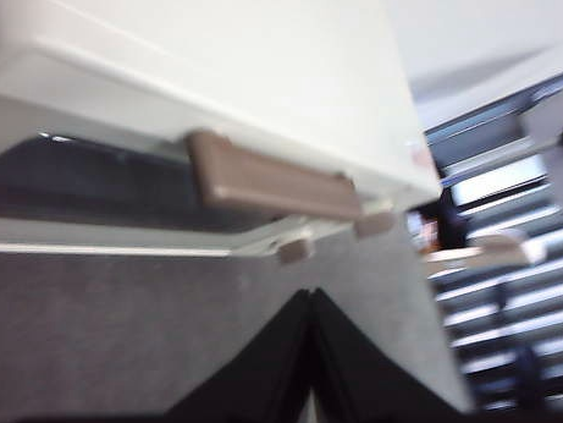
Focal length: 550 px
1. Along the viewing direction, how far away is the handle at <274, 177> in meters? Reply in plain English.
It's roughly 0.243 metres from the lens.
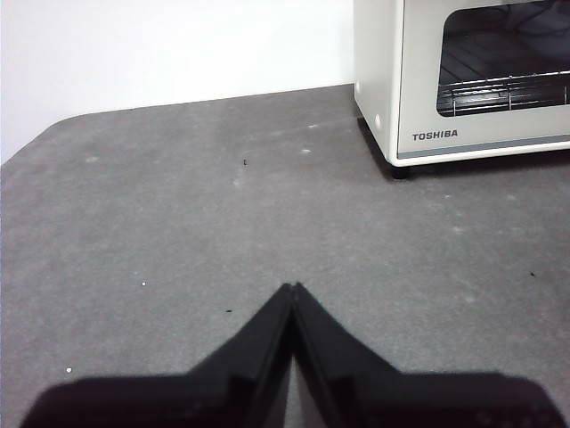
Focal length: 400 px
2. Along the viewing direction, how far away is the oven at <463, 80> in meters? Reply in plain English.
It's roughly 0.347 metres from the lens.
